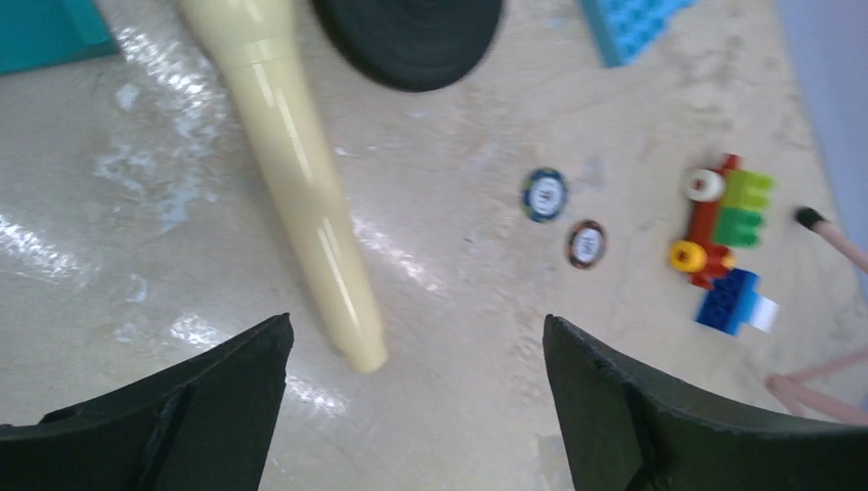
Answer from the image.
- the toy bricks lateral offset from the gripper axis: Right 25.0 centimetres.
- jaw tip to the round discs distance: 19.8 centimetres.
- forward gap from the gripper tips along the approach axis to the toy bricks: 17.3 centimetres.
